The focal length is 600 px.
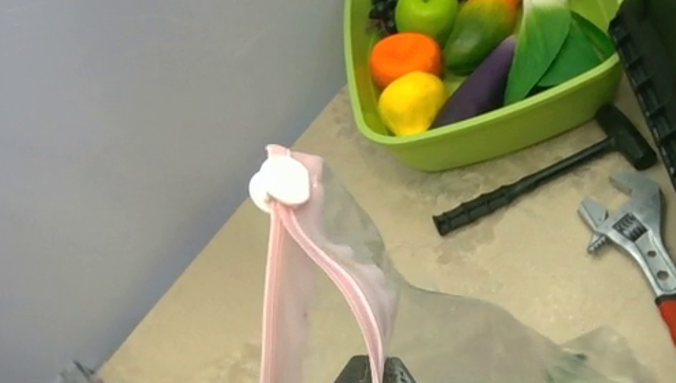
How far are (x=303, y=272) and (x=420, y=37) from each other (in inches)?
21.99

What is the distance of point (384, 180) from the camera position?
0.65m

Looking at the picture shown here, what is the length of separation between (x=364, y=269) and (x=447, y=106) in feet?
1.57

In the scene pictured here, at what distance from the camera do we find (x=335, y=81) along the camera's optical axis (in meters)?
0.81

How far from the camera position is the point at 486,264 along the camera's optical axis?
526 mm

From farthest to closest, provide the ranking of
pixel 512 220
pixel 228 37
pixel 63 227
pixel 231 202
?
pixel 231 202 > pixel 228 37 > pixel 63 227 > pixel 512 220

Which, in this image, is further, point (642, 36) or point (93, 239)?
point (93, 239)

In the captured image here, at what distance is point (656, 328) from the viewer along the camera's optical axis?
1.389ft

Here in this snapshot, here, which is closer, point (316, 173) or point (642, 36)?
point (316, 173)

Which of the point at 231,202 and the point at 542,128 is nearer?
the point at 542,128

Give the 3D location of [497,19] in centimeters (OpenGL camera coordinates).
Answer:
(17.8, 19.0, -65.8)

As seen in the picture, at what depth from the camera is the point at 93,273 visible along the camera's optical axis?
2.187ft

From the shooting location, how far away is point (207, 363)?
1.976 ft

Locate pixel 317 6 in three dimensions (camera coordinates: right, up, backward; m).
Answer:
(-0.024, 0.229, -0.754)

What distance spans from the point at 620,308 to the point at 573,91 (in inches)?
7.39

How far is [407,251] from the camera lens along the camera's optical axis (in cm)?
57.2

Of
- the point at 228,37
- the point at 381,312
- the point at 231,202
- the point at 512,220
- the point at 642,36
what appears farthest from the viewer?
the point at 231,202

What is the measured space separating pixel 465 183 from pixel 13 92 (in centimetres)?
43.1

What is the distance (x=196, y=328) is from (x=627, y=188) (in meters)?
0.45

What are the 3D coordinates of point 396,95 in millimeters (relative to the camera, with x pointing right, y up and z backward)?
(62, 99, -619)

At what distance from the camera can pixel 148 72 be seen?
2.109ft

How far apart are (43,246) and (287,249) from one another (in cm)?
54.2

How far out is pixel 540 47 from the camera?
0.56 m
